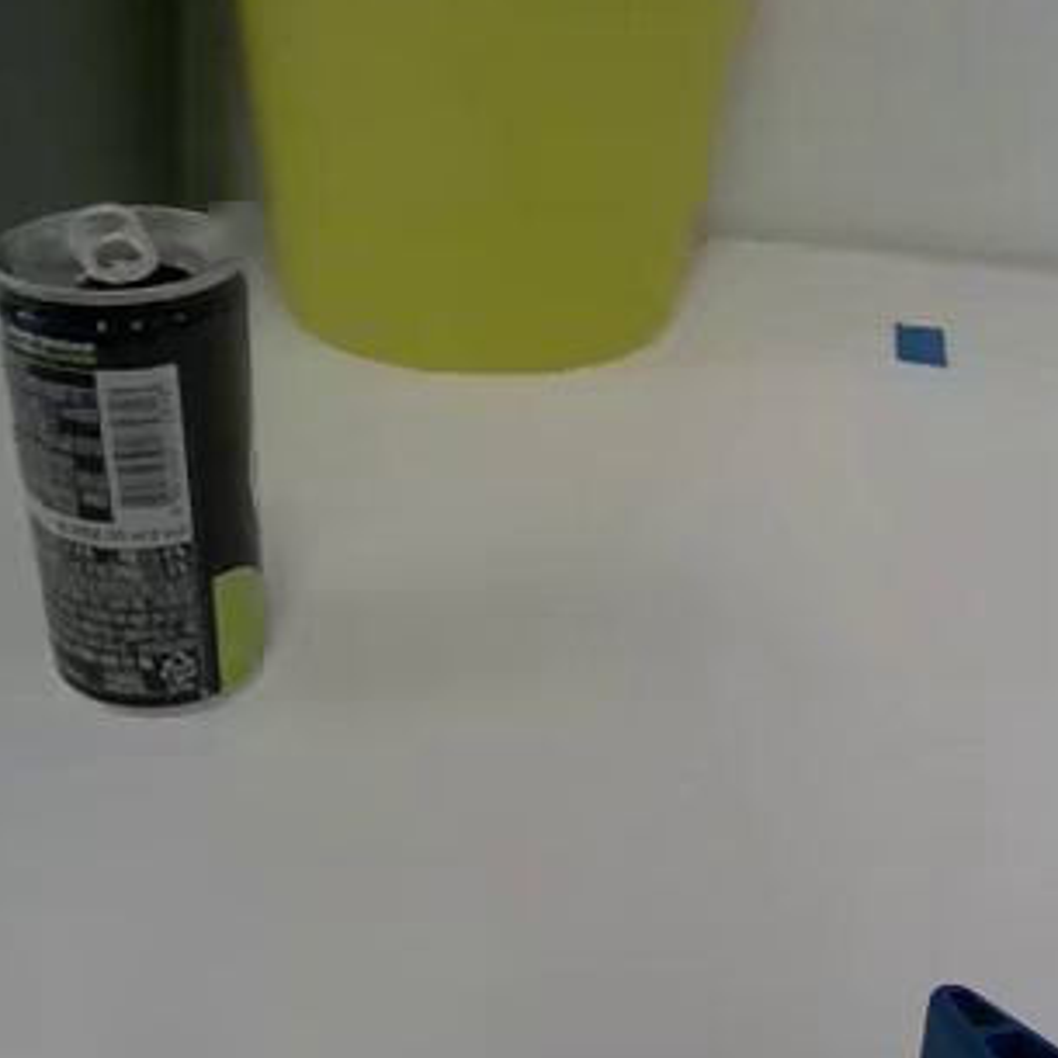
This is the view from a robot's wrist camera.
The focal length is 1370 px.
Prompt: the can, width
Give it in cm. Answer in JSON.
Response: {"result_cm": 4.9}

Prompt: Longest side of the can — how long (cm)? Answer in JSON.
Response: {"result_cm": 11.1}

